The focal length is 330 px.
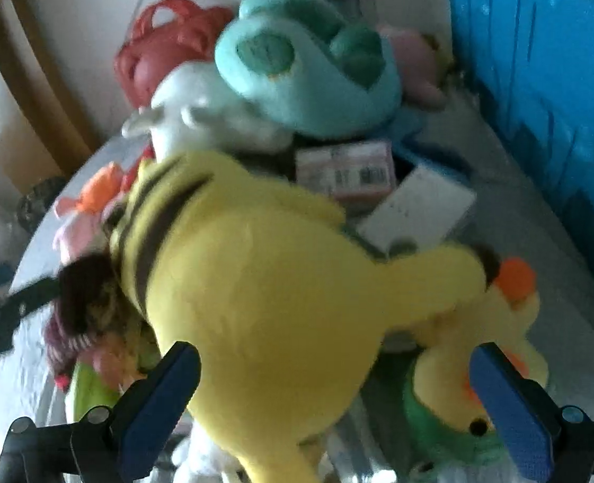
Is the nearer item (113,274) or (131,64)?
(113,274)

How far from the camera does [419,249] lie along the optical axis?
0.273 meters

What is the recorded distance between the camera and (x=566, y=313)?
24.6 cm

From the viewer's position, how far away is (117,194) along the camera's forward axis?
0.478 m

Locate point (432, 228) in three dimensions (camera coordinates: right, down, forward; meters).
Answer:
(0.127, -0.012, 0.290)

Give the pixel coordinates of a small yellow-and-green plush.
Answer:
[465,391]

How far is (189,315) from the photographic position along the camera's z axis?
15.0 centimetres

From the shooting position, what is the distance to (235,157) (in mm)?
391

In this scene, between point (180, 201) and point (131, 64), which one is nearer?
point (180, 201)

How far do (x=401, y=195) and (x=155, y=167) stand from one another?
240 mm

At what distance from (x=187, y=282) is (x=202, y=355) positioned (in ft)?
0.121

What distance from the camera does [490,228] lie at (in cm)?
33.3

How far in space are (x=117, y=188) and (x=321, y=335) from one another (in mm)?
476

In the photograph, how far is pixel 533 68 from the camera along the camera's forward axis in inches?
9.06

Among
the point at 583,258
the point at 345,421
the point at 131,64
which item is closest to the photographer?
the point at 345,421

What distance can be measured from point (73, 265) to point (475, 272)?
267mm

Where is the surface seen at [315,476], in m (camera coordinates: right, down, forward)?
(0.007, 0.144, 0.163)

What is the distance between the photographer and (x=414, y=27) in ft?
1.999
